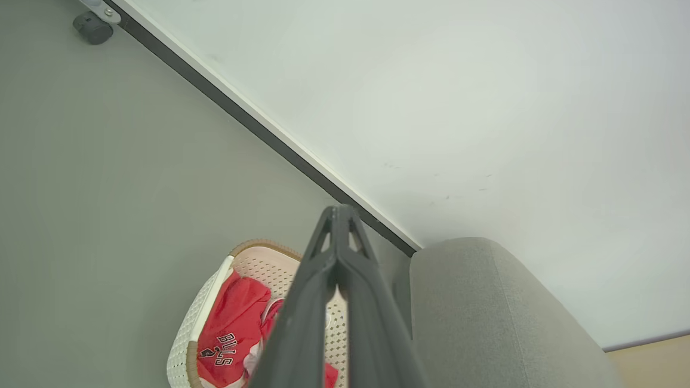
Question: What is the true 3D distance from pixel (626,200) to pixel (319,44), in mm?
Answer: about 872 mm

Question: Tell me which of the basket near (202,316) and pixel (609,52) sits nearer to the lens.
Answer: the basket near (202,316)

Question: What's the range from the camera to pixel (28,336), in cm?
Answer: about 29.0 cm

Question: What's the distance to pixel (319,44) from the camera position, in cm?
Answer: about 58.7 cm

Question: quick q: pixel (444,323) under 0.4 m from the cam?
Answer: no

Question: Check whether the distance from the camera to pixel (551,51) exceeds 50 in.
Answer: no

